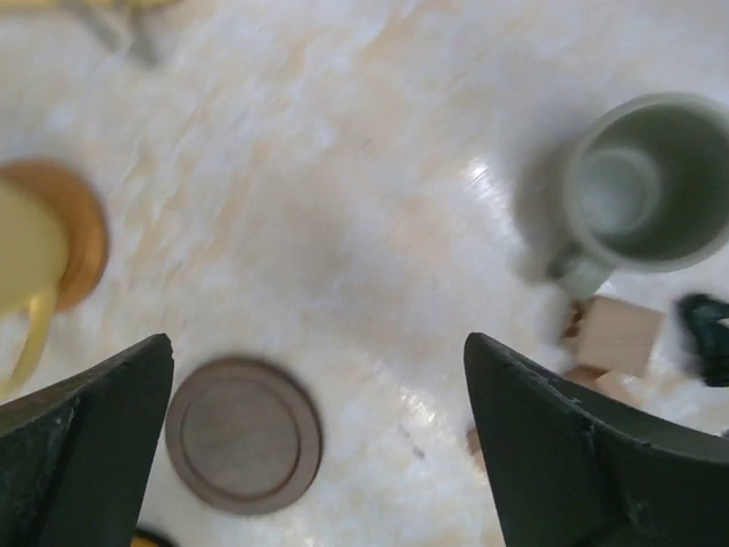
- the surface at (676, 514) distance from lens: 2.5 in
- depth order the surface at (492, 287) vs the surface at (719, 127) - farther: The surface at (492, 287)
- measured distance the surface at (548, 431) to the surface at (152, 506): 10.3 in
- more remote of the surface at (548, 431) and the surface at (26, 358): The surface at (26, 358)
